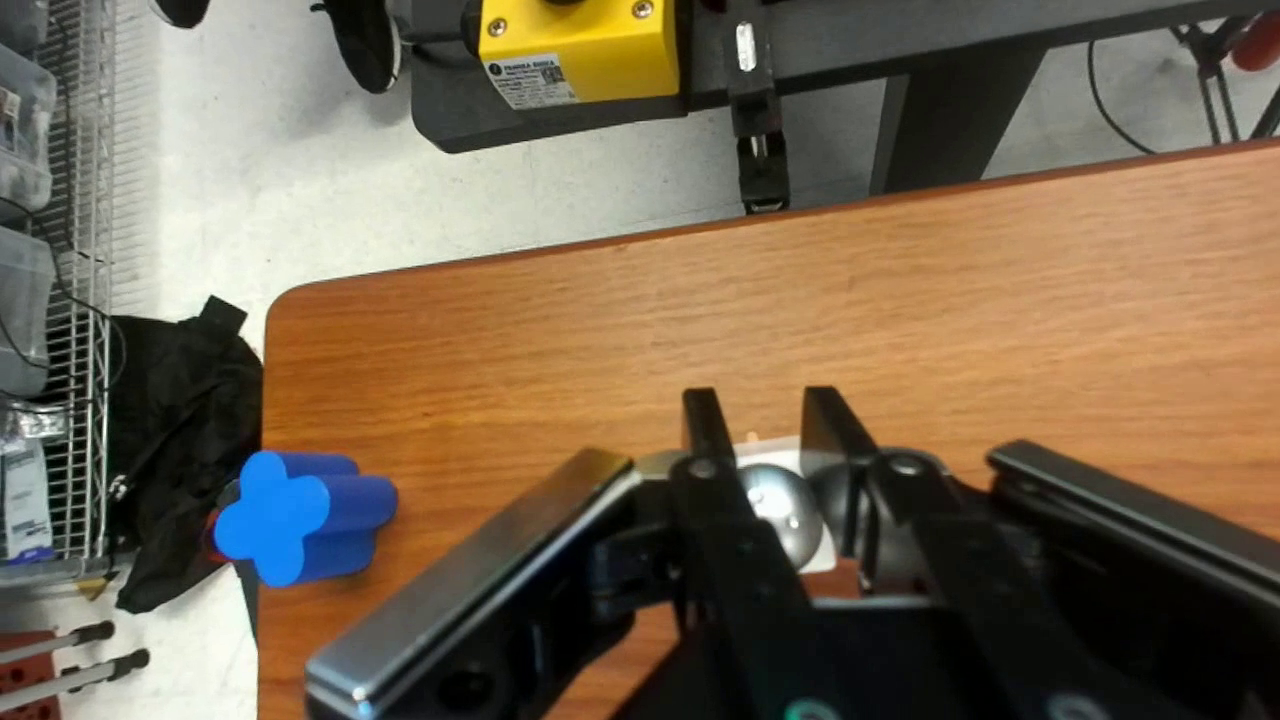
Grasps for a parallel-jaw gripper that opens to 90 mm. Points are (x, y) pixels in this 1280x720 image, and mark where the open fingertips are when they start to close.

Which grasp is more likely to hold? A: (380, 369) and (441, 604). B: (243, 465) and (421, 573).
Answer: B

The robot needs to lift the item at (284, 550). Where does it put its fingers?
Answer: [[304, 400], [358, 632]]

